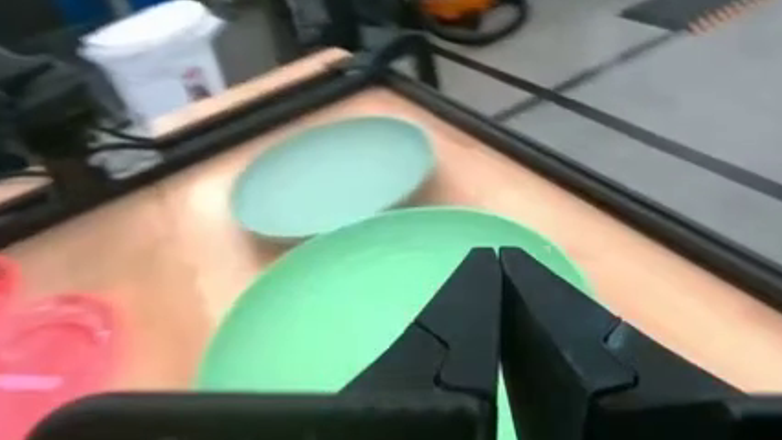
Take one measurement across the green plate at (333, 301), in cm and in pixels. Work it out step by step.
Real size ≈ 23.3 cm
Edges: (202, 363), (532, 231)
Apparent size = √((532 - 202)² + (363 - 231)²) = 355 px
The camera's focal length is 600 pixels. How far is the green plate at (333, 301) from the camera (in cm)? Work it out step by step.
Distance from the camera = focal length · real size / apparent size = 600 · 23.3 / 355 = 39.4 cm
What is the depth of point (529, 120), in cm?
227.4
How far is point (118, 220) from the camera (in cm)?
60.0
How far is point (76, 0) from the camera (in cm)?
278.5
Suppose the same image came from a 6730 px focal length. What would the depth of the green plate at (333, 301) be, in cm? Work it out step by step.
Distance from the camera = focal length · real size / apparent size = 6730 · 23.3 / 355 = 441.7 cm
